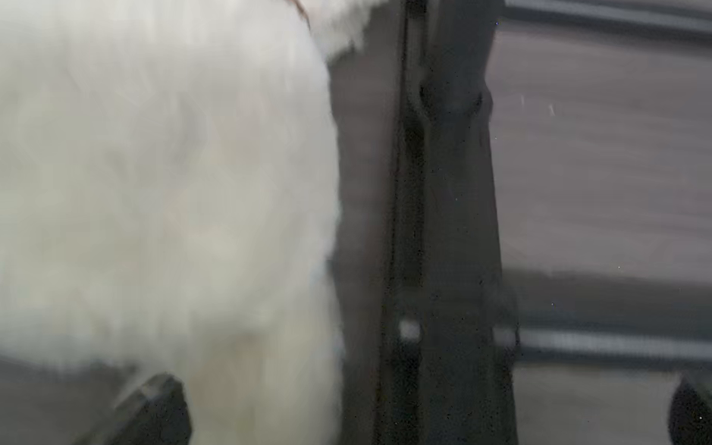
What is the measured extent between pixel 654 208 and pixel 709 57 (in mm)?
125

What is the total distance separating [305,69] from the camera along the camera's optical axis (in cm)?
14.5

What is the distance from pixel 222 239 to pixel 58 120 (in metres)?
0.040

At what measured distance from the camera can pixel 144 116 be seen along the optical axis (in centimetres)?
11.1

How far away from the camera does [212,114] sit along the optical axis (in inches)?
4.69

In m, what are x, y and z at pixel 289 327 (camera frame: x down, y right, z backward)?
(0.025, -0.017, -0.150)

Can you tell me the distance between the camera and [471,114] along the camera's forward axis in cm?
17.7

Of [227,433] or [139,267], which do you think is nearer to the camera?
[139,267]

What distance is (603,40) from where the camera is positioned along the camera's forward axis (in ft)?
0.852

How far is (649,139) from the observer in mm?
230

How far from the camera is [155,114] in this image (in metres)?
0.112

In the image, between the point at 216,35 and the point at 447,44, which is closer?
the point at 216,35

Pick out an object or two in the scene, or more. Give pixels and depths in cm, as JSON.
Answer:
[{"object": "white plush dog", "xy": [73, 112], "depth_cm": 10.5}]

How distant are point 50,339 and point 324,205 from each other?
6.8 centimetres

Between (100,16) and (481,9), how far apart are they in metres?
0.100

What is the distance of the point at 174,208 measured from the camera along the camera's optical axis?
0.383ft

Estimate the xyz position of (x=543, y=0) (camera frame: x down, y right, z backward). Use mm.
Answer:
(-103, 93, -229)

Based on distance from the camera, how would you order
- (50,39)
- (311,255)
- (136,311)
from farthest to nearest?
(311,255)
(136,311)
(50,39)
